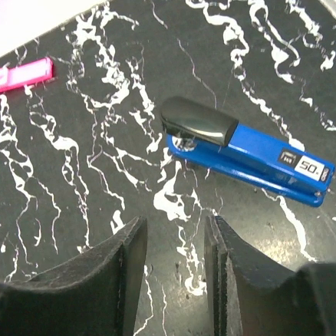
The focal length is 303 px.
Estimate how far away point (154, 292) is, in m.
0.254
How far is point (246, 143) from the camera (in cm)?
23.3
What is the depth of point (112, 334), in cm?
7.5
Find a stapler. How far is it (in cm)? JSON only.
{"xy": [252, 157], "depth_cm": 23.3}
